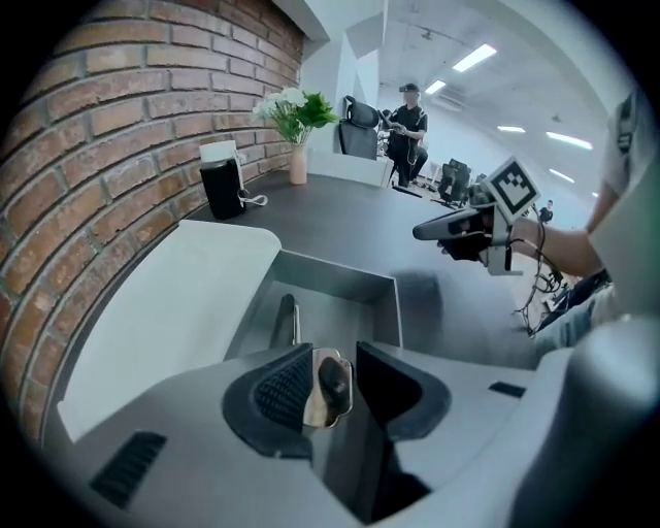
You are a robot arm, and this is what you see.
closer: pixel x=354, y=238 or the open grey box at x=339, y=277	open grey box at x=339, y=277
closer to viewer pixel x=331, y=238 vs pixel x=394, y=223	pixel x=331, y=238
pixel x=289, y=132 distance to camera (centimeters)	35
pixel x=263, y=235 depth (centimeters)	15
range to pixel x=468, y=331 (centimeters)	18
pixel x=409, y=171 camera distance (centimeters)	162
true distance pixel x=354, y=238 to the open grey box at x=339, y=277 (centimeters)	15
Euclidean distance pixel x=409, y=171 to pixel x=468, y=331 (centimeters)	203
